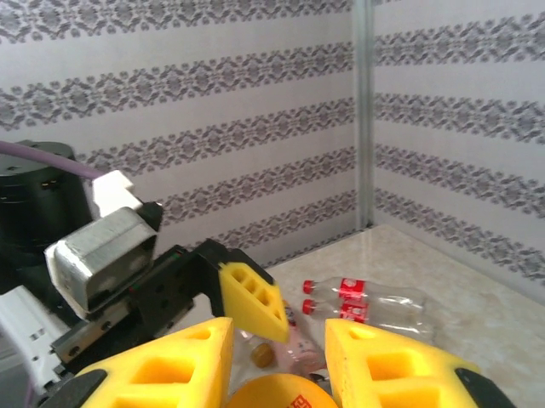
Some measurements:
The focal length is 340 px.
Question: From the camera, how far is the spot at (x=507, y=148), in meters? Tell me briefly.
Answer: Estimated at 0.622 meters.

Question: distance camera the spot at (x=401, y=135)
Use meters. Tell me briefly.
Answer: 0.838 meters, roughly.

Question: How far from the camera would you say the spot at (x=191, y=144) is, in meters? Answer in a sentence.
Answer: It's roughly 0.738 meters from the lens.

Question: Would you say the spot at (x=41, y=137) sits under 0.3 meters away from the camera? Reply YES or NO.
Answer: NO

